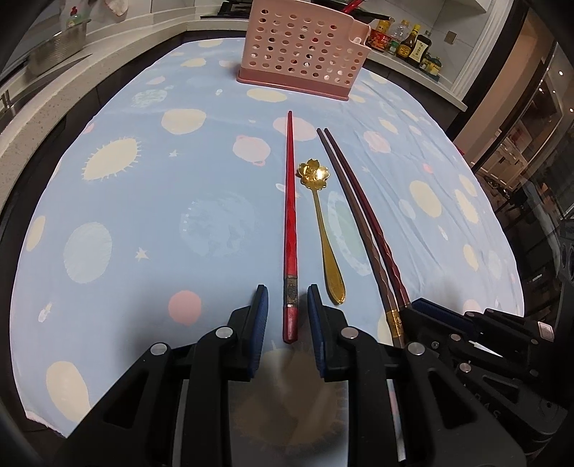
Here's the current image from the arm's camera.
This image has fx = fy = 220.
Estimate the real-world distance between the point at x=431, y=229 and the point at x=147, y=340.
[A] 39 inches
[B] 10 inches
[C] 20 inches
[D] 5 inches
B
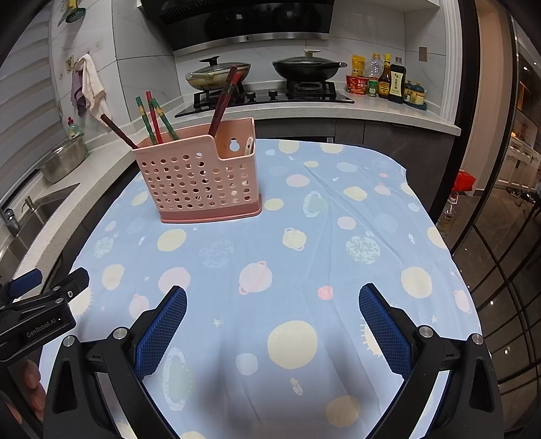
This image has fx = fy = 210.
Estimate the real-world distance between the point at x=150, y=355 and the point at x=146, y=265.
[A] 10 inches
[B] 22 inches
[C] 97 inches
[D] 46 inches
A
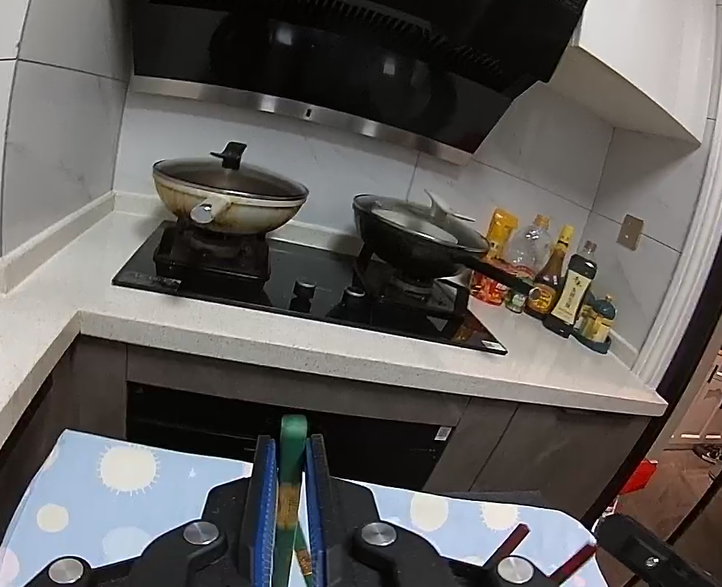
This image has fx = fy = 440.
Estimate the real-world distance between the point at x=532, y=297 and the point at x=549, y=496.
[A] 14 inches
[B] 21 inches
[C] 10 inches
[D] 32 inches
B
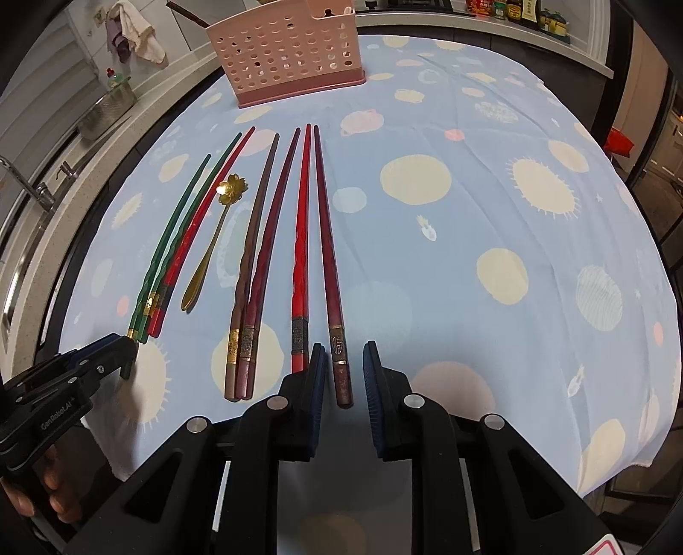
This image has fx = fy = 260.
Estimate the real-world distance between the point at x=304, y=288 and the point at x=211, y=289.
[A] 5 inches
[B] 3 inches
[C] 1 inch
B
